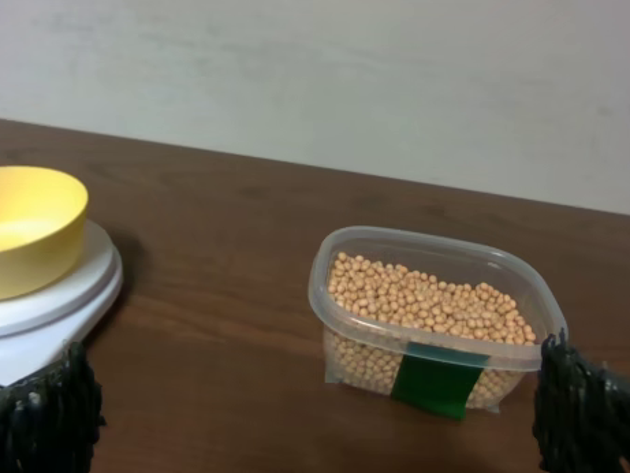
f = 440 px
whether the point at <330, 77> is farther from the viewer than the point at <574, 341>
Yes.
What is the depth value of the point at <596, 44>? Use a full sentence.
The camera sees the point at <596, 44> at a depth of 49.8 centimeters.
Relative to the camera, is the point at <402, 67> farther off than the point at <450, 455>?
Yes.
Depth reading at the point at <245, 90>? Use a full sentence.
The point at <245, 90> lies at roughly 56.7 centimeters from the camera.
Check whether the distance from the camera to the point at <272, 26> exceeds 100 centimeters.
No.
Checking: how far is the point at <272, 26> from the point at <330, 77>? Use a full sentence.
As the crow flies, the point at <272, 26> to the point at <330, 77> is 9.0 centimeters.
